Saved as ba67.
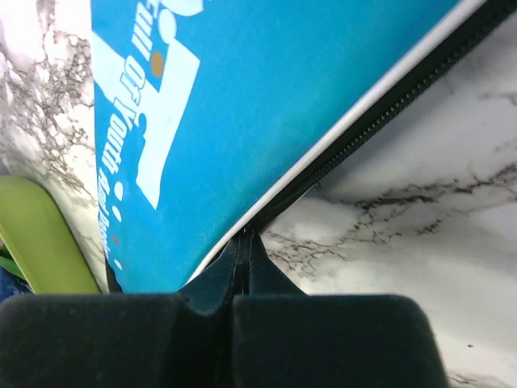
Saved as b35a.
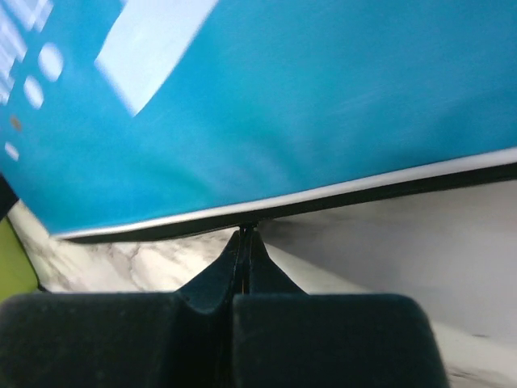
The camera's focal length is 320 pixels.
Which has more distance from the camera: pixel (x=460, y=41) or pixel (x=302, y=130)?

Pixel (x=302, y=130) is the more distant one.

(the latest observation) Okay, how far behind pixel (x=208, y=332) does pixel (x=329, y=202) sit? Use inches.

2.5 in, approximately.

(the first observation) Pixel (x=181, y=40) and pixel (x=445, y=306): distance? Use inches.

Best guess: 6.3 in.

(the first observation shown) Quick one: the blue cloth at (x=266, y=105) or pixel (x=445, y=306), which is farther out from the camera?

Pixel (x=445, y=306) is the farther one.

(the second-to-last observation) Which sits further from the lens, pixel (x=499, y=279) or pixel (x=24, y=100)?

Looks like pixel (x=24, y=100).

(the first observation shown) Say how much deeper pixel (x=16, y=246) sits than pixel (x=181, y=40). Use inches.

Close to 11.4 in.

